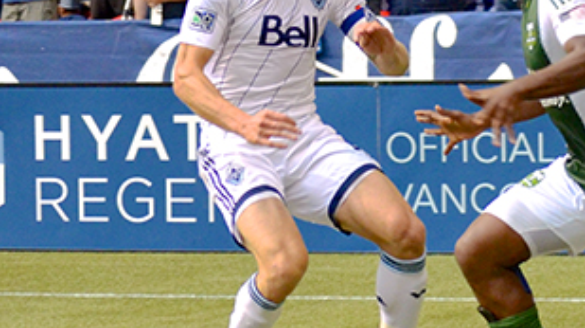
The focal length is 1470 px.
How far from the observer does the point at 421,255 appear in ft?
18.0

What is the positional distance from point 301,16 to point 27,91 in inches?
227

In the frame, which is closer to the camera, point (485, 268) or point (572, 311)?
point (485, 268)

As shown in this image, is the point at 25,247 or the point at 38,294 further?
the point at 25,247

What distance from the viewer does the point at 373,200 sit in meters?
5.38

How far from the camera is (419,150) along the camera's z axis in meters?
10.4

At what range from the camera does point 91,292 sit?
9308 millimetres

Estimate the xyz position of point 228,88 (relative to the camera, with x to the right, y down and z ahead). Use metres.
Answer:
(-0.24, -0.29, 5.59)

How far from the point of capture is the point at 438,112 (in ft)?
14.3

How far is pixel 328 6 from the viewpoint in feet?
18.7

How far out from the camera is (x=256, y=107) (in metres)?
5.62

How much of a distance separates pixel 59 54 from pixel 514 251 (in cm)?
950

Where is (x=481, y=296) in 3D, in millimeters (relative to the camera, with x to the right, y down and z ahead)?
(668, 468, 5156)

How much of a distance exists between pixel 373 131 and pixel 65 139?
2305 millimetres

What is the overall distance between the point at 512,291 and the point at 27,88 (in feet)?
21.5

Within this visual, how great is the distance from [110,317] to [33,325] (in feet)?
1.54

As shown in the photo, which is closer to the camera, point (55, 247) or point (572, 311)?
point (572, 311)

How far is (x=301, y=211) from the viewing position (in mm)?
5644

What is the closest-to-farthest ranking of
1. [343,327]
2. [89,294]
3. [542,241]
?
[542,241], [343,327], [89,294]

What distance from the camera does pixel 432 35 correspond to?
12681 millimetres

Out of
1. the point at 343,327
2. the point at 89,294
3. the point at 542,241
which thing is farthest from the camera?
the point at 89,294

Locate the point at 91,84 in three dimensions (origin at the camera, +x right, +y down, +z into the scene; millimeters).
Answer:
(-1482, -588, 10922)

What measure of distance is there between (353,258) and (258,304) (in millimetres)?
5252
